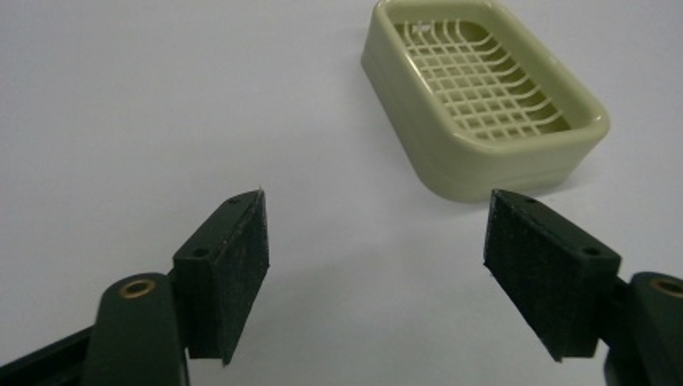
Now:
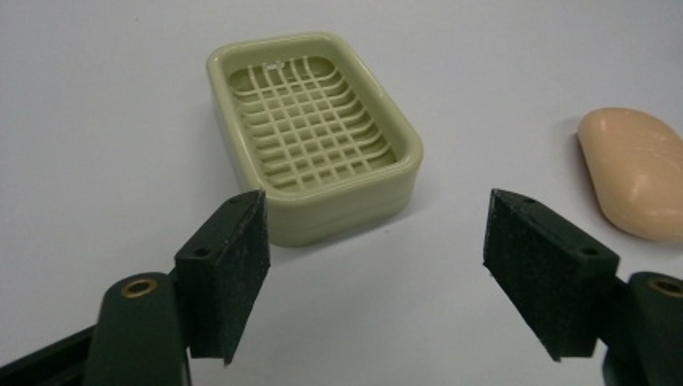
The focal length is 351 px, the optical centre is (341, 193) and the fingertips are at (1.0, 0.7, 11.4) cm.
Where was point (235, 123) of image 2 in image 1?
[417, 70]
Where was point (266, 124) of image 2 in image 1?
[431, 79]
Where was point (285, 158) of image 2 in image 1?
[454, 114]
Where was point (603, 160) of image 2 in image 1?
out of view
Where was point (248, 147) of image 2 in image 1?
[433, 95]
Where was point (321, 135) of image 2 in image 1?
[485, 97]
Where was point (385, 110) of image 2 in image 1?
[558, 77]
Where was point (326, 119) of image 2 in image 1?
[487, 82]
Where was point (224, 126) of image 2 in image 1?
[394, 74]
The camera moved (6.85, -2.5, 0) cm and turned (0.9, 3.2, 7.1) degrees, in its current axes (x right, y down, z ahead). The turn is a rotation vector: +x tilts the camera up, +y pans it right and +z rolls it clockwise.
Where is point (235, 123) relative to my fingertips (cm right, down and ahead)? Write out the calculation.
In image 1: (417, 70)
Lens distortion: small
With the camera's turn undone = (417, 70) rotated by (-0.9, -3.2, -7.1) degrees = (381, 70)
Disparity in x = 381 - 235 = 146 px
Pixels from centre = 381 - 341 = 40 px
Depth = (focal length · move right - pixels from centre · move ahead) / disparity = (351 · 6.85 - 40 · 0) / 146 = (2404.35 - 0) / 146 = 2404.35 / 146 = 16.5 cm
Right of the camera = (x - centre x) · depth / focal length = (235 - 341) · 16.5 / 351 = -5.0 cm
Down from the camera = (y - centre y) · depth / focal length = (123 - 193) · 16.5 / 351 = -3.3 cm
Offset = (right, down, depth) - fingertips = (-5.0, -3.3, 16.5) - (1.0, 0.7, 11.4) = (-6.0, -4.0, 5.1) cm
Between the fingers? no
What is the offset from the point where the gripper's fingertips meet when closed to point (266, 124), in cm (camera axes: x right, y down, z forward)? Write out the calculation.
In image 1: (431, 79)
Lens distortion: small
With the camera's turn undone = (431, 79) rotated by (-0.9, -3.2, -7.1) degrees = (396, 77)
Disparity in x = 396 - 266 = 130 px
Pixels from centre = 396 - 341 = 55 px
Depth = (focal length · move right - pixels from centre · move ahead) / disparity = (351 · 6.85 - 55 · 0) / 130 = (2404.35 - 0) / 130 = 2404.35 / 130 = 18.5 cm
Right of the camera = (x - centre x) · depth / focal length = (266 - 341) · 18.5 / 351 = -4.0 cm
Down from the camera = (y - centre y) · depth / focal length = (124 - 193) · 18.5 / 351 = -3.6 cm
Offset = (right, down, depth) - fingertips = (-4.0, -3.6, 18.5) - (1.0, 0.7, 11.4) = (-5.0, -4.3, 7.1) cm
Between the fingers? no
